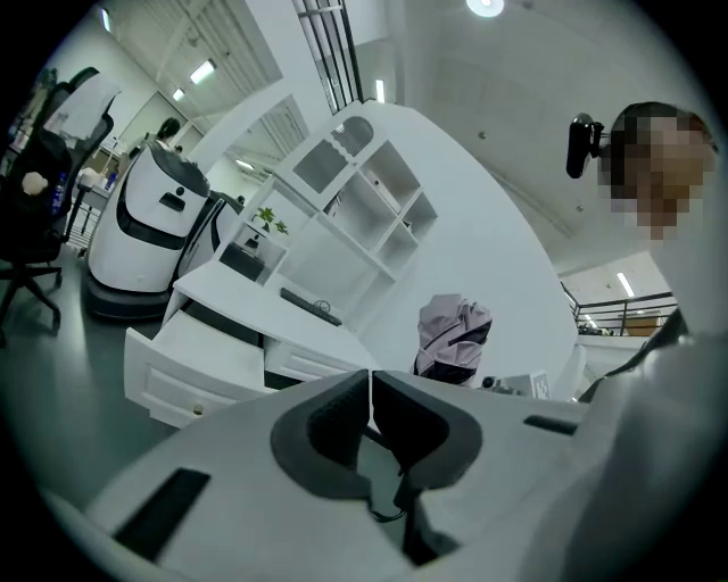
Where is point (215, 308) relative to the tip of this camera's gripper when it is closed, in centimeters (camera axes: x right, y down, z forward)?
(-45.6, 0.5, 30.3)

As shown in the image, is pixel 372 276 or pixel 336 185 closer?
pixel 336 185

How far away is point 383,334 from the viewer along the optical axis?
1109 millimetres

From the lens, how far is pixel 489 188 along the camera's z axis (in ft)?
4.671

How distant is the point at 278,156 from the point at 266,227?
12.532 feet

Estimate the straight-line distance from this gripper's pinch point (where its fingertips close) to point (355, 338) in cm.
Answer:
107.9

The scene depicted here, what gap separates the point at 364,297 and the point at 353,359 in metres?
0.623

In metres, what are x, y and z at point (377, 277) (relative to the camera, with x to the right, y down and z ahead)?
(0.089, -0.090, 1.369)

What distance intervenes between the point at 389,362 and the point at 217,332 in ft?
3.099

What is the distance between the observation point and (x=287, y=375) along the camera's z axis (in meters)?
0.596

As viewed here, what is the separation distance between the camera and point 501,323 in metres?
1.085

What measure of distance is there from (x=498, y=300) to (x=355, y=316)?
1.114 m

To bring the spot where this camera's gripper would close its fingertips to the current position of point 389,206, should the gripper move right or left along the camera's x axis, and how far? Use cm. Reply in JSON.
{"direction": "right", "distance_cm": 13.7}

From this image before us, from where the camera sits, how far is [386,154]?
0.924m

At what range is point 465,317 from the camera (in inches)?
7.03

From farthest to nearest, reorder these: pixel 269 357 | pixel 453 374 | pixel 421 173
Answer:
1. pixel 421 173
2. pixel 269 357
3. pixel 453 374

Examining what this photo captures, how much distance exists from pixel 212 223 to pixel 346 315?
1323mm

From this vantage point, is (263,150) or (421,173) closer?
(421,173)

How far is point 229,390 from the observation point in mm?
275

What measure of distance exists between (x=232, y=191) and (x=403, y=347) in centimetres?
639.7

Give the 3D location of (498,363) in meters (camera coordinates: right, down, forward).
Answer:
(0.985, 0.551, 1.028)

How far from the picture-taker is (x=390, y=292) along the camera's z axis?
1.164m

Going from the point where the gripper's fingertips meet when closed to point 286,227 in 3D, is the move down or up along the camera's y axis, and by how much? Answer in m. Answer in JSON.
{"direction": "up", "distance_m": 0.362}

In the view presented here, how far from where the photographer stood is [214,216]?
1045 mm

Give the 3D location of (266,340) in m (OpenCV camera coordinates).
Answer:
(-0.409, 0.212, 0.634)

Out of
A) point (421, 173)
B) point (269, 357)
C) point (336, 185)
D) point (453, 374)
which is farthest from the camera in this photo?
point (421, 173)

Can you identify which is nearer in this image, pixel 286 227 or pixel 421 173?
pixel 286 227
